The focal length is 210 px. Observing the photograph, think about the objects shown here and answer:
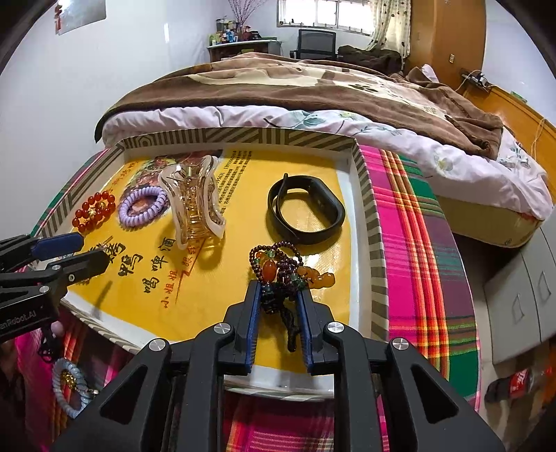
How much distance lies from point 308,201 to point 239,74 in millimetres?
842

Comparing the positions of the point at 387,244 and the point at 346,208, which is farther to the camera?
the point at 346,208

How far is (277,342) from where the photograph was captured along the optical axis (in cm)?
11.5

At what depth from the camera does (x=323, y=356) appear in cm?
6.5

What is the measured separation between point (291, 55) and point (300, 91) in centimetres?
197.4

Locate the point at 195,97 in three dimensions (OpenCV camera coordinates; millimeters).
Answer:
(-261, -437, 550)

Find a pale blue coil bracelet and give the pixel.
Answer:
(68,386)

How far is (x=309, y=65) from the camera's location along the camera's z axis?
3.529 ft

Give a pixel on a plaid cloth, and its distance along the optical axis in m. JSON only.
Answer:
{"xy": [424, 243], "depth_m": 0.159}

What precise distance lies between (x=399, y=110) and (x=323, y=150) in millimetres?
651

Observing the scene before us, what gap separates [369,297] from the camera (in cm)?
11.6

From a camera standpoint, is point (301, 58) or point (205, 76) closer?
point (205, 76)

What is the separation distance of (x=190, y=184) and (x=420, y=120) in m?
0.776

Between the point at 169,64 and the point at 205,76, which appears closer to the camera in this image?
the point at 205,76

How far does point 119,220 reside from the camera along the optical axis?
175 millimetres

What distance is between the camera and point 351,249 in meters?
0.156

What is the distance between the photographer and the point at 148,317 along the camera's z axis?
0.120 meters

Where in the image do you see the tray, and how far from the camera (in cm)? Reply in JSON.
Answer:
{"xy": [377, 243], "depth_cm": 12.2}

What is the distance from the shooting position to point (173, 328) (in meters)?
0.117

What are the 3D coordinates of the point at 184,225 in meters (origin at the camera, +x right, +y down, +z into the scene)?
(-0.061, -0.005, 0.133)
